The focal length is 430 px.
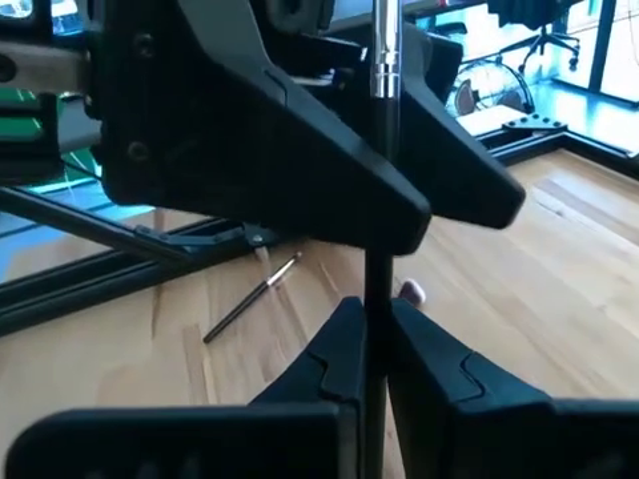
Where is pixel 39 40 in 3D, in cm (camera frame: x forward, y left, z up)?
(9.8, 6.2, 4.4)

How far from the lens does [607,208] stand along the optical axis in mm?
433

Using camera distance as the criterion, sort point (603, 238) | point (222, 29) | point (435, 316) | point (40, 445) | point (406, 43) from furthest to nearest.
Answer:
point (603, 238)
point (435, 316)
point (406, 43)
point (222, 29)
point (40, 445)

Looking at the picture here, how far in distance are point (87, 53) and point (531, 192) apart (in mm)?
483

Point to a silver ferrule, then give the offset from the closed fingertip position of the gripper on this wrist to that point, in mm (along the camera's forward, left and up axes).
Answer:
(385, 53), offset (-22, 2, 56)

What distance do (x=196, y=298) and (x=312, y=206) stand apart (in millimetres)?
373

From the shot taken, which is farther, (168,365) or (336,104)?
(168,365)

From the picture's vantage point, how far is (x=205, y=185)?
102mm

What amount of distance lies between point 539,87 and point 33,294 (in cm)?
348.4

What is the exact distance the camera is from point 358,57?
145mm

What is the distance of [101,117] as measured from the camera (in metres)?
0.099

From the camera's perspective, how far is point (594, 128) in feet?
7.998

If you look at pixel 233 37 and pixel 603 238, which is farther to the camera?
pixel 603 238

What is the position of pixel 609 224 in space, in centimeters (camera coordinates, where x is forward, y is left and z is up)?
(41.4, -28.7, 1.5)

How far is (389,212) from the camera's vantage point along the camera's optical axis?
0.257ft

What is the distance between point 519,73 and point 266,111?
12.414 ft

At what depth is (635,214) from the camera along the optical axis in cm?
41.7

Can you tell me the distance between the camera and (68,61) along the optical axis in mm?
99
